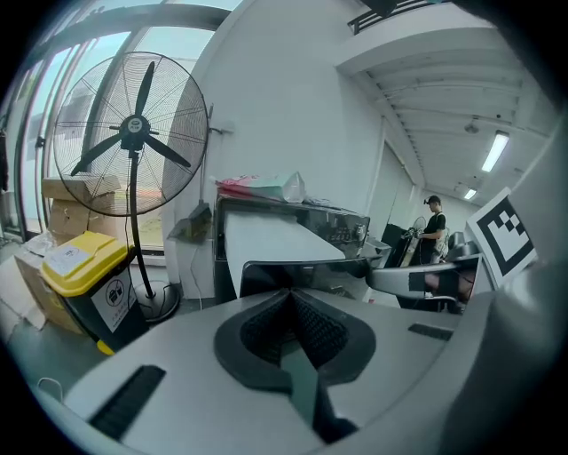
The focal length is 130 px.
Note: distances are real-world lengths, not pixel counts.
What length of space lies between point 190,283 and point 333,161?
160.7 cm

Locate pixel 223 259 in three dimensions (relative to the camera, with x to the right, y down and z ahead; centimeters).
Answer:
(-12.6, 7.0, 25.8)

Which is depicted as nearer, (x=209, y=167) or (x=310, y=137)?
(x=209, y=167)

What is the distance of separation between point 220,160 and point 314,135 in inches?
32.36

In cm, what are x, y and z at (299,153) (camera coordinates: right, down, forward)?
(12.6, -60.7, 103.3)

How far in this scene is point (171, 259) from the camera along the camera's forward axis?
2.566ft

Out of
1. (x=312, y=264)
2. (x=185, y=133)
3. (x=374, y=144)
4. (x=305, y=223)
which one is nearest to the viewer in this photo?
(x=312, y=264)

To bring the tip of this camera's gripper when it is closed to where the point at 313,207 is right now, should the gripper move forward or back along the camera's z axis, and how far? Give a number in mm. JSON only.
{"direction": "forward", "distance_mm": 253}

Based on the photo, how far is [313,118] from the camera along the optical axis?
3.201 feet

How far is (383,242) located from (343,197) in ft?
4.832

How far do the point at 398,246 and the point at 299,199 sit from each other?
2539 mm

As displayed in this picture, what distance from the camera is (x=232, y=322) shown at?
2.40 inches

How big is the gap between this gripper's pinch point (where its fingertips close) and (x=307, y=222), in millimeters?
233

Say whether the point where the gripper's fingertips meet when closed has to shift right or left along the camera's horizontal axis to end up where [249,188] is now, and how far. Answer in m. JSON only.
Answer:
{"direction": "left", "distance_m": 0.095}

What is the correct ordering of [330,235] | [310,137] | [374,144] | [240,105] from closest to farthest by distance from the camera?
[330,235] → [240,105] → [310,137] → [374,144]

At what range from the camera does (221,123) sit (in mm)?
692

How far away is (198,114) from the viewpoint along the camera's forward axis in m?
0.515

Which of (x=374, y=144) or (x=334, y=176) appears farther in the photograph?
(x=374, y=144)

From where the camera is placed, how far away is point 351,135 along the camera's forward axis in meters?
1.251

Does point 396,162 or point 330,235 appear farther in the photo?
point 396,162

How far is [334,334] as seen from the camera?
0.201ft

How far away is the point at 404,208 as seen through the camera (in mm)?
3391

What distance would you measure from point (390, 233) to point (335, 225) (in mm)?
2470

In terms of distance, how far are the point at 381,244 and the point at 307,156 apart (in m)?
1.359

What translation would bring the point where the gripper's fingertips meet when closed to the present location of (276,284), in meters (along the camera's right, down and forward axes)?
(-0.015, -0.001, 0.004)

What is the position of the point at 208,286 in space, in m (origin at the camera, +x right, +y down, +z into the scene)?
(-0.539, 0.429, 0.826)

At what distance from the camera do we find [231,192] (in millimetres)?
352
